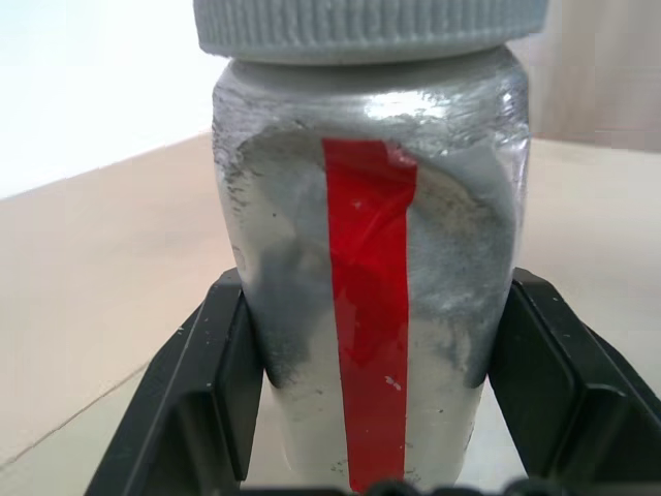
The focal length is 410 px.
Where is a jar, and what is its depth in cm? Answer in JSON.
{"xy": [373, 310], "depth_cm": 6.3}
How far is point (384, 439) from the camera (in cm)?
8.1
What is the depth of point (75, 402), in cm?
22.7
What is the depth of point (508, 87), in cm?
5.8
